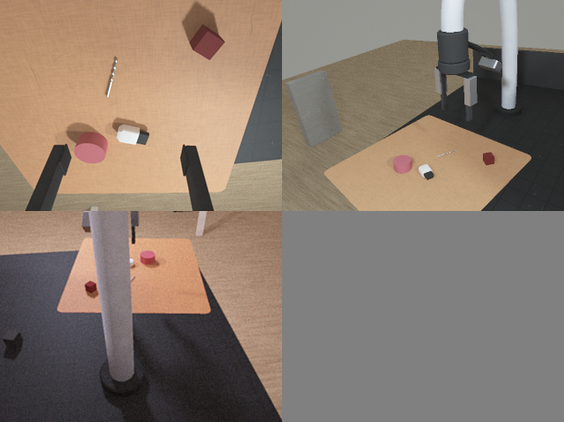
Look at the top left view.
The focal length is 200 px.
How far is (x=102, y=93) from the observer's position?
272 millimetres

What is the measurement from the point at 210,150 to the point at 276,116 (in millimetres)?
109

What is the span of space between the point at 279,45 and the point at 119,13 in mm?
181

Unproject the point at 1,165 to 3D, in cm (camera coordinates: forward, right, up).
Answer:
(190.0, -133.1, -57.9)

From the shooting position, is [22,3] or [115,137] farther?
[115,137]

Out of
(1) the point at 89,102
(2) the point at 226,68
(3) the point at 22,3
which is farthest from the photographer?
(1) the point at 89,102

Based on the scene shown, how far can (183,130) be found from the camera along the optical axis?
31.0cm

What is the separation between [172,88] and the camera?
26.4 centimetres

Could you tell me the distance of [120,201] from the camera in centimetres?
223.9

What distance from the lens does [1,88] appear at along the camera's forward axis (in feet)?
0.894

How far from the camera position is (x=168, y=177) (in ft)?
1.274

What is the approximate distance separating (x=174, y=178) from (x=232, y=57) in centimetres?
25.5

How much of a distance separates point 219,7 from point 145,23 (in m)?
0.077

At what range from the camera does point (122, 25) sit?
21.7 centimetres

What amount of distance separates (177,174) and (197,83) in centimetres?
20.2

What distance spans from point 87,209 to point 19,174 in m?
0.890

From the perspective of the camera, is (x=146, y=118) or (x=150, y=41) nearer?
(x=150, y=41)

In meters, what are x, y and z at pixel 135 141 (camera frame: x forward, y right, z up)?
(0.305, -0.009, -0.055)

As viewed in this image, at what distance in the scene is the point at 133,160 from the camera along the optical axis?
1.181ft

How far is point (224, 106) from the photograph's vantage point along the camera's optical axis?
27.9 centimetres

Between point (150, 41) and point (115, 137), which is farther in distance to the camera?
point (115, 137)

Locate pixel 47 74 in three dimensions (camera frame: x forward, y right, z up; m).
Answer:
(0.257, -0.121, 0.040)

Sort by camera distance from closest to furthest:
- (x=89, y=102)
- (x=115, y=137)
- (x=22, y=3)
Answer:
(x=22, y=3) → (x=89, y=102) → (x=115, y=137)
